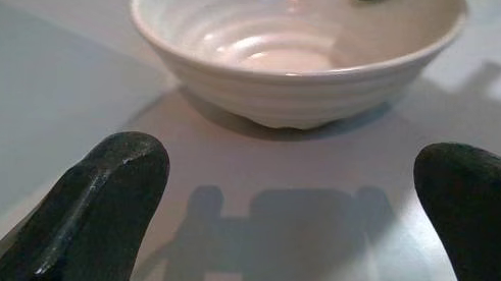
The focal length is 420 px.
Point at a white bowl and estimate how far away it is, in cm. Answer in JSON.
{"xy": [258, 25], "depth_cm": 26.1}
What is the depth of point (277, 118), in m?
0.182
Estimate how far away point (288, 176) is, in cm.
18.8
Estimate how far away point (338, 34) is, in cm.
25.4
